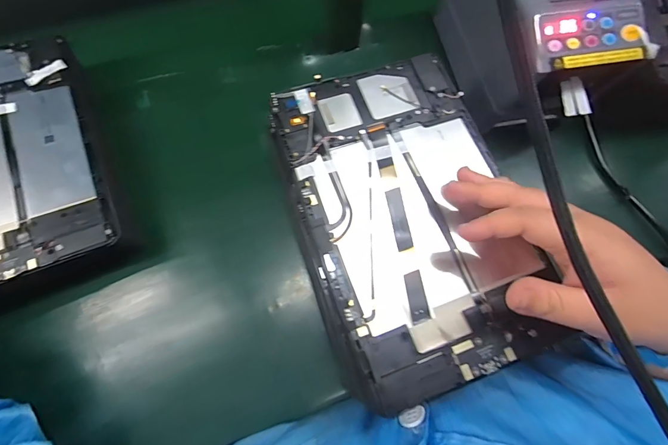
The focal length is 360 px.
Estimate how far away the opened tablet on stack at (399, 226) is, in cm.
26.1
